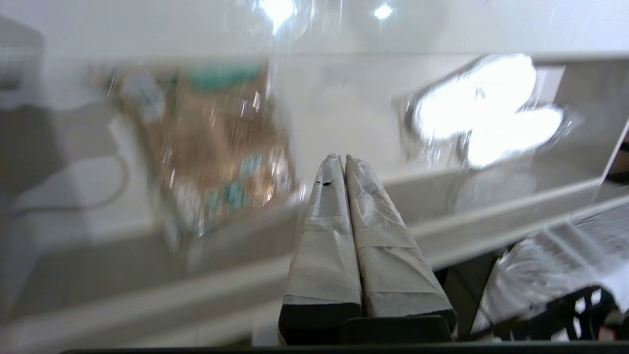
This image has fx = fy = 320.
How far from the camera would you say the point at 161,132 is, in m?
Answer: 0.430 m
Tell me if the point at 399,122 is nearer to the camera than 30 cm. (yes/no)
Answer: No
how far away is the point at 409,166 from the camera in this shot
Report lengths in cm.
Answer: 66.2 cm
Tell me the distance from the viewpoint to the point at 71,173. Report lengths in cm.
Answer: 43.8 cm
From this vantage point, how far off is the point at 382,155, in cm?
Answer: 61.9 cm
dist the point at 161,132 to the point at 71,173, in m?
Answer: 0.141 m
